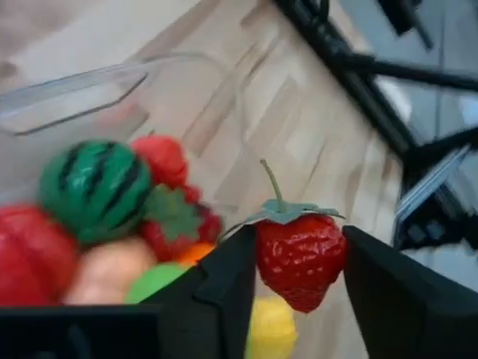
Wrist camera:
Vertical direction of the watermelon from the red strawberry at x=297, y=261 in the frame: up
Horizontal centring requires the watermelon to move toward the right.
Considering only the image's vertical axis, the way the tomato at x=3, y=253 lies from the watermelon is down.
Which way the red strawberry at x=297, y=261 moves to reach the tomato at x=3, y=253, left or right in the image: left.
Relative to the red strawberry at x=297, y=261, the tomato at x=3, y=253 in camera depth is farther.
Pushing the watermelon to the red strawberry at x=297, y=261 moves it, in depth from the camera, closer
